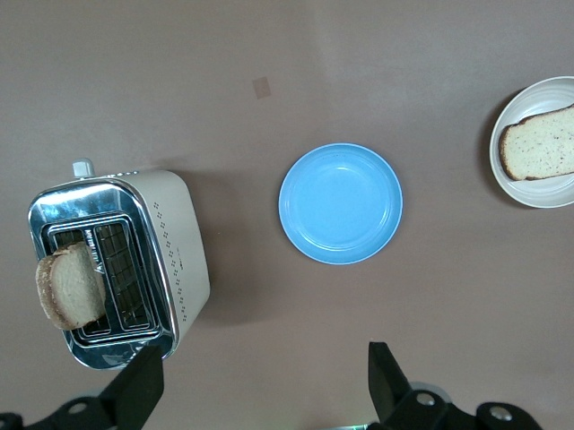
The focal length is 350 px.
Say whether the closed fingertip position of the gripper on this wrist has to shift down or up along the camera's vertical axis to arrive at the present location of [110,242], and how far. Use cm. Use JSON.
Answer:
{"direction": "up", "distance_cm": 3.2}

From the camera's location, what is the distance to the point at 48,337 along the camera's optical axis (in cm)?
65.2

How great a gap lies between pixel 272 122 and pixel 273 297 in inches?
11.97

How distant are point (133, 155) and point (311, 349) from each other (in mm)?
466

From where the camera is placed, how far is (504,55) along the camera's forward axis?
53.2 cm

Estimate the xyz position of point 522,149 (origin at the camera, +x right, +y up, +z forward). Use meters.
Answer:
(0.366, 0.110, 0.542)

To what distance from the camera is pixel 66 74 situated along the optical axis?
557mm

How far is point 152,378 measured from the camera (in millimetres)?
138

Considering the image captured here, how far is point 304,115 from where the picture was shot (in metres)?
0.558

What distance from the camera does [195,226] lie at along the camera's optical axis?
0.567 meters

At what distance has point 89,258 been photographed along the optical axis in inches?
17.20

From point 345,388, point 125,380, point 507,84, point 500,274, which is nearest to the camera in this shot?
point 125,380

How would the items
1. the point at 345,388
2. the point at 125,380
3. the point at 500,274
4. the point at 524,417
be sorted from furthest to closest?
the point at 345,388, the point at 500,274, the point at 125,380, the point at 524,417

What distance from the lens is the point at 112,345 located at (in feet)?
1.465

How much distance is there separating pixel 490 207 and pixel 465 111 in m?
0.164

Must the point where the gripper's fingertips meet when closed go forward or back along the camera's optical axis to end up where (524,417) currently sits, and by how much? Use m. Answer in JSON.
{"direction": "back", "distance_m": 0.071}

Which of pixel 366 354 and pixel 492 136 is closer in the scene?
pixel 492 136

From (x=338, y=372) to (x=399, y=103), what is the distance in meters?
0.489

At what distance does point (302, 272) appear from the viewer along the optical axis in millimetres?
611

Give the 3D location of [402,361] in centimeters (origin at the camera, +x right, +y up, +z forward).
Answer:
(20.8, -26.4, 63.9)

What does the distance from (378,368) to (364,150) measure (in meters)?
0.454

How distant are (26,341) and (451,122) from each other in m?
0.860

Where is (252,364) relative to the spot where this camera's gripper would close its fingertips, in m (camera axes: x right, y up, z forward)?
(-0.060, -0.211, 0.486)

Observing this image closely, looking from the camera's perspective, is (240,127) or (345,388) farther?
(345,388)

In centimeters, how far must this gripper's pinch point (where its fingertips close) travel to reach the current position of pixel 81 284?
35.7

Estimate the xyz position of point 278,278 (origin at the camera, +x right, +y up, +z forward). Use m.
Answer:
(-0.020, -0.105, 0.614)

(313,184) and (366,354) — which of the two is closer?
(313,184)
